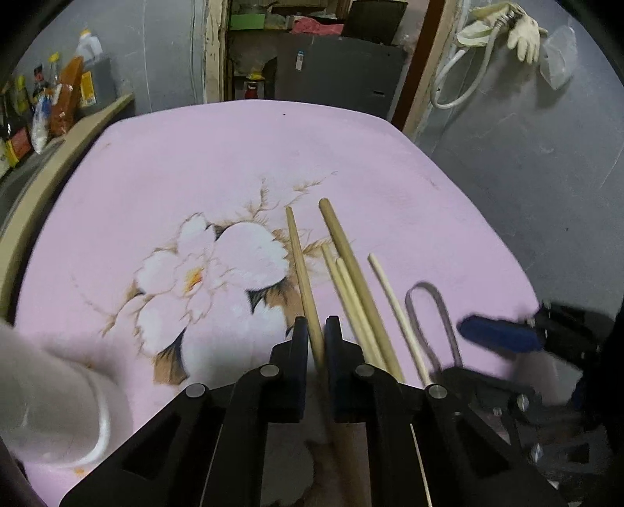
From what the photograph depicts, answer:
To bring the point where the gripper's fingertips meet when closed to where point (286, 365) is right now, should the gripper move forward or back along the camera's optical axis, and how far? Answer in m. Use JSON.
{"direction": "back", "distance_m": 0.046}

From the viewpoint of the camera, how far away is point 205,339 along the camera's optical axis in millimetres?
110

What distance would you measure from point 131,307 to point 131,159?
176mm

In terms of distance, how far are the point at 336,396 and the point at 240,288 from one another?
0.08 metres

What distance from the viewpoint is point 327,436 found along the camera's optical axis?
9.3 cm

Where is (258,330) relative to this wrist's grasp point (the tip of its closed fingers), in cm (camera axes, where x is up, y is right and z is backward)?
(0.0, -2.8, 1.2)

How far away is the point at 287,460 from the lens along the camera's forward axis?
0.269 ft

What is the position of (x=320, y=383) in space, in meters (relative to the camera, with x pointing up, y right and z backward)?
(-0.060, 0.003, -0.109)

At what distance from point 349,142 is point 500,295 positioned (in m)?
0.22

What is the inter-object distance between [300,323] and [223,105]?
1.030ft

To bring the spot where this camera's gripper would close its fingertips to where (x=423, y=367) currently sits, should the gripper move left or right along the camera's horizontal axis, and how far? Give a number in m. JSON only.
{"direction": "right", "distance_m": 0.064}

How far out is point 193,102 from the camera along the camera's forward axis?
492 millimetres

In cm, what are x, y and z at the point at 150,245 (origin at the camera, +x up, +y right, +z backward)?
(1.2, -11.1, -13.6)

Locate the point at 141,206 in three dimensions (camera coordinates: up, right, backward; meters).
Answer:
(0.046, -0.139, -0.153)

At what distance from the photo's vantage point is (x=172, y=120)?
23.2 cm

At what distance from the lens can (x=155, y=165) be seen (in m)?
0.18

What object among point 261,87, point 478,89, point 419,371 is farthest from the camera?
point 261,87

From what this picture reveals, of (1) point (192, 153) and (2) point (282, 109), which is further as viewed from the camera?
(2) point (282, 109)

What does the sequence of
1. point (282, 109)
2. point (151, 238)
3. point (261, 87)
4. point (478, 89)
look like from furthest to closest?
point (261, 87) → point (478, 89) → point (282, 109) → point (151, 238)

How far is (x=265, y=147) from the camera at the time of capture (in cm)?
21.4

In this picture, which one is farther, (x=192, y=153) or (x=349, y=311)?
(x=192, y=153)

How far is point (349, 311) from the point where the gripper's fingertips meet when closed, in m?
0.02

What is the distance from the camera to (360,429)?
0.320ft

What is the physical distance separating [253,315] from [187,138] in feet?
0.70

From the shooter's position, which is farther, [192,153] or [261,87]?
[261,87]

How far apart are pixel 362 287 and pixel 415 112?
88.8 centimetres

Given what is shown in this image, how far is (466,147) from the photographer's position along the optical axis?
669 mm
